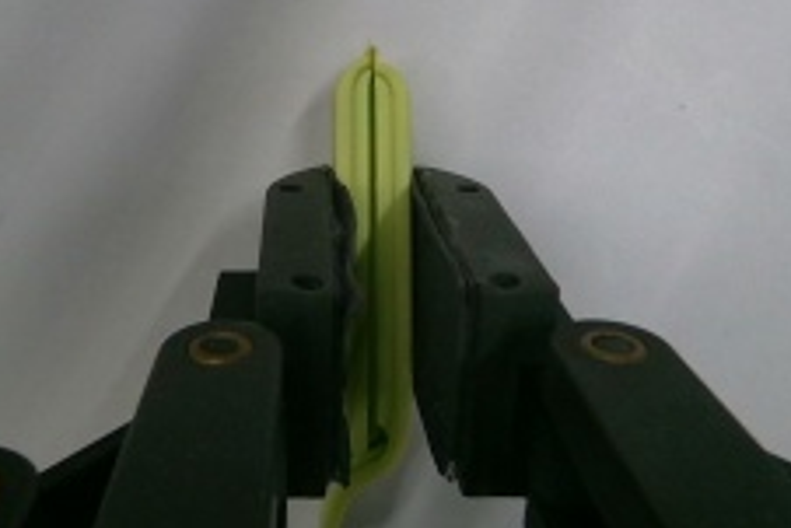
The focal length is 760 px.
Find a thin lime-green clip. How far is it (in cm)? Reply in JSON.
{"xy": [379, 250], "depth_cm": 9.6}
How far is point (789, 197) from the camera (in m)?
0.111
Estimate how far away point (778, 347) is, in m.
0.109
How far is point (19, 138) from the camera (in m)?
0.117
